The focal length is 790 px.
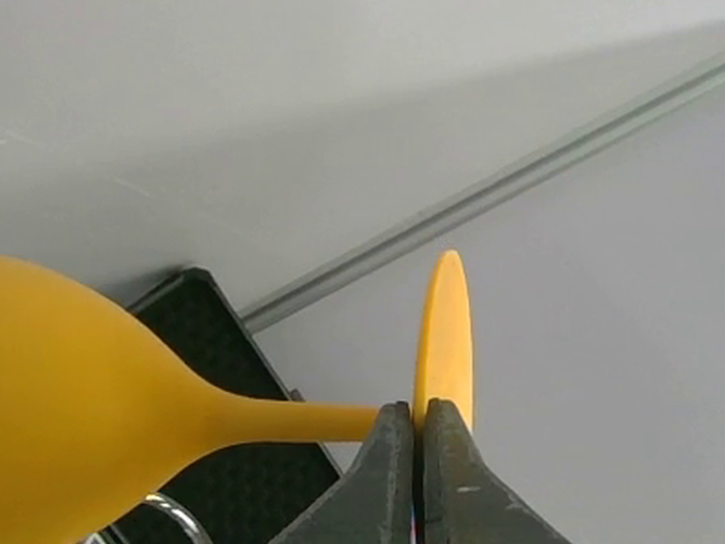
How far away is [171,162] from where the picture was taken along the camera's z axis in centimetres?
57.8

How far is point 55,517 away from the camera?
0.457ft

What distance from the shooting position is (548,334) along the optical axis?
88.7 cm

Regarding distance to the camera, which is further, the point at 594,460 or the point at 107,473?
the point at 594,460

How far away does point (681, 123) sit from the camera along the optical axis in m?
0.88

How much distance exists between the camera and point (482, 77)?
0.67m

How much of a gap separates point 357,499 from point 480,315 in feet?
2.73

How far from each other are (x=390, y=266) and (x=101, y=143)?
0.48m

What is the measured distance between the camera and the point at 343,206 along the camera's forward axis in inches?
31.58

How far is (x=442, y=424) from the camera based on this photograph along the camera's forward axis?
0.12m

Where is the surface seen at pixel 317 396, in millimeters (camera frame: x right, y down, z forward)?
(-52, 151, 957)

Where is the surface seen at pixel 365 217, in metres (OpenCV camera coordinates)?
(0.005, -0.058, 0.861)

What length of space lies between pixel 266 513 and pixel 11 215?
14.49 inches

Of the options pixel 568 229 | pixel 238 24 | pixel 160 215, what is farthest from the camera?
pixel 568 229

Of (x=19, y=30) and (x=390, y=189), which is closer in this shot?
(x=19, y=30)

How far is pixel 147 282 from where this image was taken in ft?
2.50

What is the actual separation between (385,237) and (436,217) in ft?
0.21

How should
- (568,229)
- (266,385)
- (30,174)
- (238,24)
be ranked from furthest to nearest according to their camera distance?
(568,229)
(266,385)
(30,174)
(238,24)

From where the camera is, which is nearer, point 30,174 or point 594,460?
point 30,174

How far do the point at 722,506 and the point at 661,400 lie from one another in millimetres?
129

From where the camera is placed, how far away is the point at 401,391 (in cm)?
93.0

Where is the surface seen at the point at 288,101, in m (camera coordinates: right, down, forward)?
(-0.051, -0.119, 0.573)

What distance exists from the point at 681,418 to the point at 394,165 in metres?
0.42
